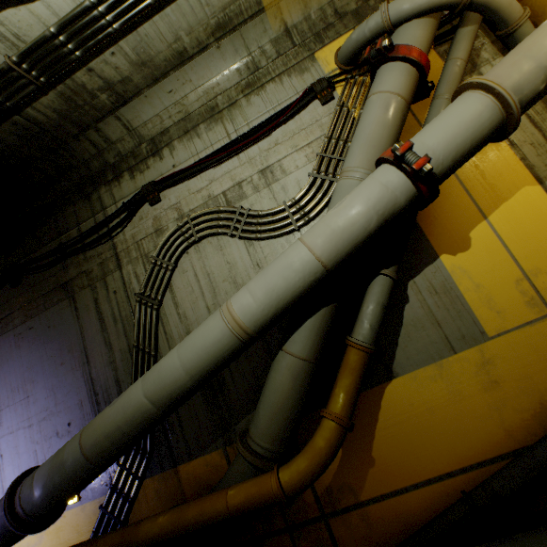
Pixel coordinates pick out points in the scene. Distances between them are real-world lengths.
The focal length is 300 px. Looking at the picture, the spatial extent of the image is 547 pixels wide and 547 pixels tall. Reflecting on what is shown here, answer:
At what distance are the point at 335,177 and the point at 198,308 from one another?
2613mm

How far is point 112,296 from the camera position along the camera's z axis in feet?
15.6

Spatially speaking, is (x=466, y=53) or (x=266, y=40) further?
(x=266, y=40)

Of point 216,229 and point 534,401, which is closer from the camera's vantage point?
point 534,401

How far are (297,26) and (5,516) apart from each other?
7.00 m

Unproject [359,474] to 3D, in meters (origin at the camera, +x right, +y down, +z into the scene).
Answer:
(0.96, 2.24, 3.46)

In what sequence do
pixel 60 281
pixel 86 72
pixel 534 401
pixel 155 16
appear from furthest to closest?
pixel 60 281
pixel 86 72
pixel 155 16
pixel 534 401

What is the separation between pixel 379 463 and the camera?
3412 mm

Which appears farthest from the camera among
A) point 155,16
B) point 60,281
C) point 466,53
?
point 60,281

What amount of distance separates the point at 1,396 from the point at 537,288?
777 cm

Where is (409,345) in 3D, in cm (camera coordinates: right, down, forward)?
(156, 83, 349)

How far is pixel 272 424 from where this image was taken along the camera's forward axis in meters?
3.07

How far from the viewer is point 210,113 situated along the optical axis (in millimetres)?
4739

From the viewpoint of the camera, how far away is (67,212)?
5.29m

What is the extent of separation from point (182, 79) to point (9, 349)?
5313 mm

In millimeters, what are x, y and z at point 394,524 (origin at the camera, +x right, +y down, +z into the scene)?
(1284, 2668, 3300)

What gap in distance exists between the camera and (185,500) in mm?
3971

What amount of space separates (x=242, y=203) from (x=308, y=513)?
3.93 metres

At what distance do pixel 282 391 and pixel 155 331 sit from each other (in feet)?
7.30

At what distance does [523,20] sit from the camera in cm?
315

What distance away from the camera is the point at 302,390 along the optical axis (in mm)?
3099

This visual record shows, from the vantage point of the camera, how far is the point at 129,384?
14.6ft
